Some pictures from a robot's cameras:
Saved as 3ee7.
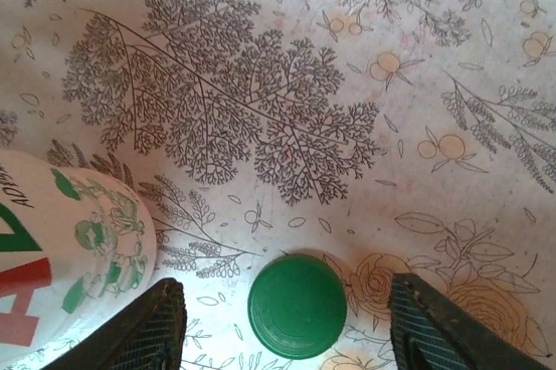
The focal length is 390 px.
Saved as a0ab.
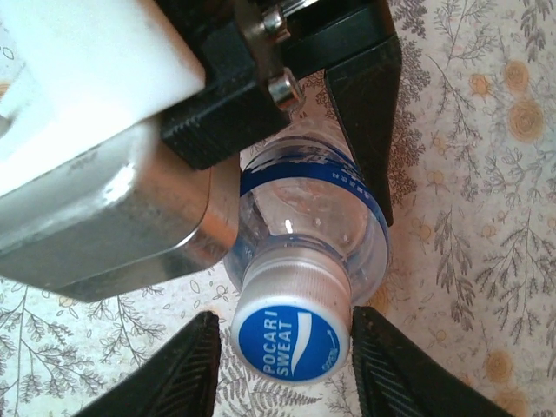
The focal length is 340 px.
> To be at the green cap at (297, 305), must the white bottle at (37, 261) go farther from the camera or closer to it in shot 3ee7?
farther
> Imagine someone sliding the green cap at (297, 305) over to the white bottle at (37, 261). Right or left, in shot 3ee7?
left
